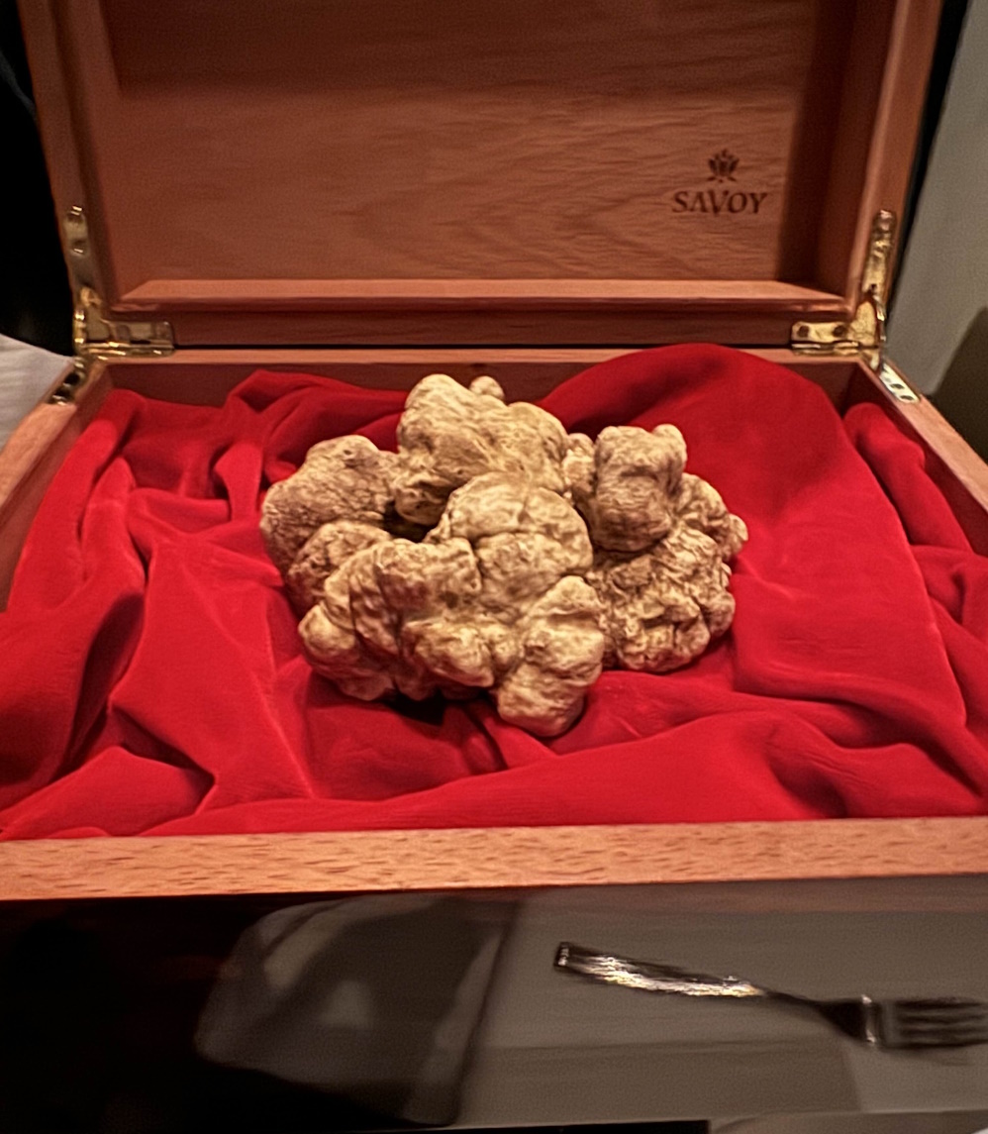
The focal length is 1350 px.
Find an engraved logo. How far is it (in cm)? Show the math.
Position in the image: (720, 190)
Opposite edges: (672, 200), (767, 193)
Apparent size = sqrt((767 - 672)**2 + (200 - 193)**2) = 95 px
Real size ~ 4.4 cm
Depth = focal length * real size / apparent size = 1350 * 4.4 / 95 = 62.5 cm
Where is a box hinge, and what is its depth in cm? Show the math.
Position in the image: (96, 321)
Opposite edges: (67, 214), (117, 358)
Apparent size = sqrt((117 - 67)**2 + (358 - 214)**2) = 152 px
Real size ~ 6.9 cm
Depth = focal length * real size / apparent size = 1350 * 6.9 / 152 = 61.3 cm
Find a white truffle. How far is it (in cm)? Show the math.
Position in the image: (500, 555)
Opposite edges: (268, 548), (728, 558)
Apparent size = sqrt((728 - 268)**2 + (558 - 548)**2) = 460 px
Real size ~ 16.0 cm
Depth = focal length * real size / apparent size = 1350 * 16.0 / 460 = 47.0 cm
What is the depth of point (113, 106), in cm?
58.7
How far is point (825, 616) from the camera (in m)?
0.483
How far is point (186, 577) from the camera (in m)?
0.498
